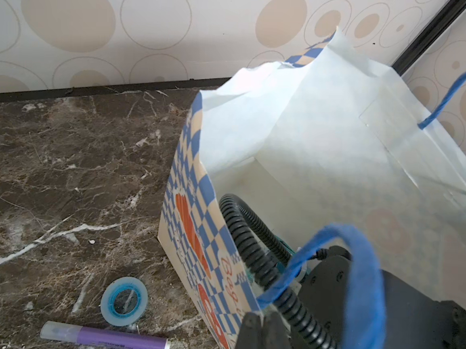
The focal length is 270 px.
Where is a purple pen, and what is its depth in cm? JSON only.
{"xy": [60, 332], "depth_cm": 28.9}
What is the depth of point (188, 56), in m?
0.493
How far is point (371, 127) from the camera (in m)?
0.288
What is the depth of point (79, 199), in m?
0.358
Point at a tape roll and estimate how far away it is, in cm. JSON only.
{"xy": [128, 283], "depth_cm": 31.9}
